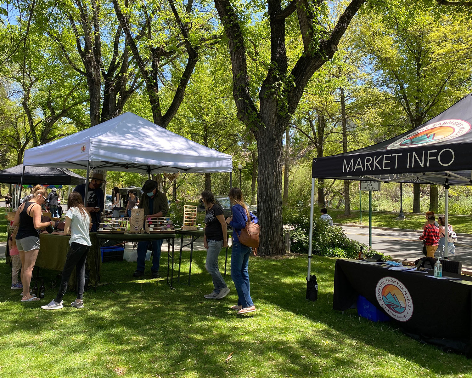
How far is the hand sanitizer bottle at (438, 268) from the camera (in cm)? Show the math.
Endpoints: (438, 257), (437, 277)
Actual size ≈ 25.3 cm
Size in the image = sqrt((438 - 437)^2 + (277 - 257)^2) = 20 px
Focal length ≈ 380 px
Distance from the camera = focal length * actual size / size in the image = 380 * 25.3 / 20 = 480.7 cm
